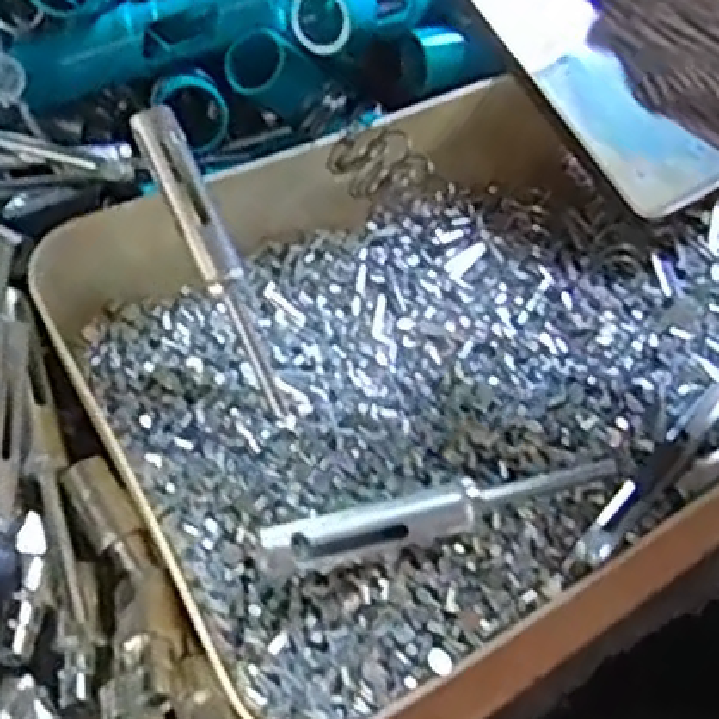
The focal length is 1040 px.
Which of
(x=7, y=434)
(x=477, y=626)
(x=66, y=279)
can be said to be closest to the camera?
(x=477, y=626)

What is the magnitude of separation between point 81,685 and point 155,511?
67 millimetres

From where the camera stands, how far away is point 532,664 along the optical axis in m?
0.39

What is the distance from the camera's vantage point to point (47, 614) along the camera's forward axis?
0.38 metres

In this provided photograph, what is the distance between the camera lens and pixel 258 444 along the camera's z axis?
0.40 m

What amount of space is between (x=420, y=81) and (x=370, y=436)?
0.625ft

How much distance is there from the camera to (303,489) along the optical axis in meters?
0.38

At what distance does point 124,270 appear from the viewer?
0.44 meters

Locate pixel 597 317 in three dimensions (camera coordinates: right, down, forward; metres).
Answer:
(0.103, -0.018, 0.443)

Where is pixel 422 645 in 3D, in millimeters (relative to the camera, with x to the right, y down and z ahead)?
(21, 95, 347)

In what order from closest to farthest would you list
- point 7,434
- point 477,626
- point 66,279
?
point 477,626 < point 7,434 < point 66,279

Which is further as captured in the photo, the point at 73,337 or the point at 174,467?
the point at 73,337

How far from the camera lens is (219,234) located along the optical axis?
1.353ft

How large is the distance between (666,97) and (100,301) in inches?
9.48

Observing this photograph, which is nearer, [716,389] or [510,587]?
[510,587]

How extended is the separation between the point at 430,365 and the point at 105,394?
0.424 ft

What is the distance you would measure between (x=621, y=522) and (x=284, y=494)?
0.395ft

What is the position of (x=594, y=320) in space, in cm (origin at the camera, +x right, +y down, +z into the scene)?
(10.1, -1.7, 44.2)

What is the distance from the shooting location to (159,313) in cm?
44.9

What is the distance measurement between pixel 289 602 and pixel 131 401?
0.11 m

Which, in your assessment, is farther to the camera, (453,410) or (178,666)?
(453,410)

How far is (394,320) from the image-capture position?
17.58 inches

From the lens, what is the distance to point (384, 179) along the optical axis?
0.46m
